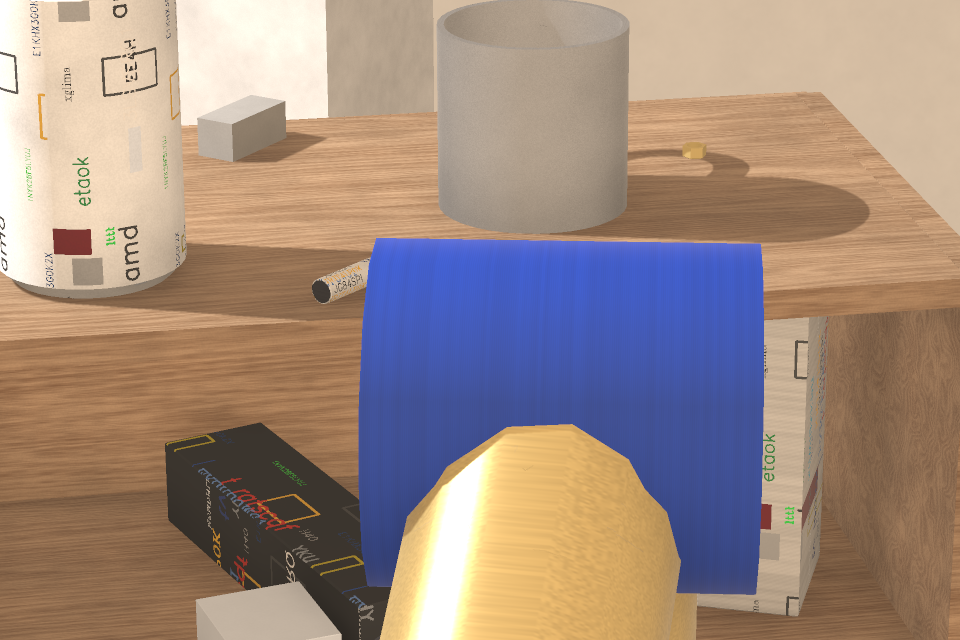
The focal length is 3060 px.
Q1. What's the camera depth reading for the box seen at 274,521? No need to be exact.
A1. Roughly 137 centimetres.

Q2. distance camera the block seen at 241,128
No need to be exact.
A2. Its depth is about 139 centimetres.

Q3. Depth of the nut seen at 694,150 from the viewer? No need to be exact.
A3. It's about 139 centimetres away.

